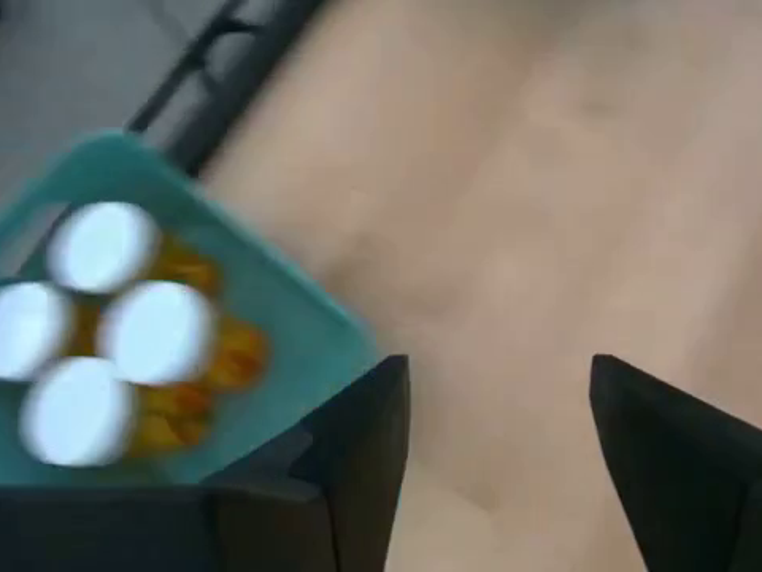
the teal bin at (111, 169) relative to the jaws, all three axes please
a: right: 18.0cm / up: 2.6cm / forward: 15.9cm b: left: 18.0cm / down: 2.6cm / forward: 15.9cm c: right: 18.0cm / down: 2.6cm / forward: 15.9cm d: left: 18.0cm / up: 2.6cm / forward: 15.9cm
d
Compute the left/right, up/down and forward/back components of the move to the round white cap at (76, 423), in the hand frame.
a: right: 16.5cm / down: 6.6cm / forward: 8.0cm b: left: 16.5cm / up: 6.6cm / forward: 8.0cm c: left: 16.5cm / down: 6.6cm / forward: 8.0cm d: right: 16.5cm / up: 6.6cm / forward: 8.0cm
c
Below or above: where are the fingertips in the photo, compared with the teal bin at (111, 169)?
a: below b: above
a
